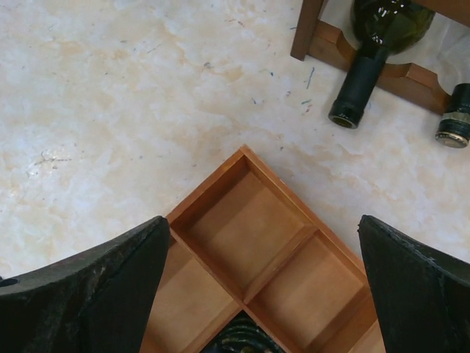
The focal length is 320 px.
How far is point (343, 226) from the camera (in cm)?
30.1
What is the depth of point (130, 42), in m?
0.31
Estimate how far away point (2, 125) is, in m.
0.29
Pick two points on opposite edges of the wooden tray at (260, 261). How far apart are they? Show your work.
True span ≈ 12.7 cm
Opposite edges: (262, 162), (262, 328)
Span in the image = 328 - 162 = 166 px
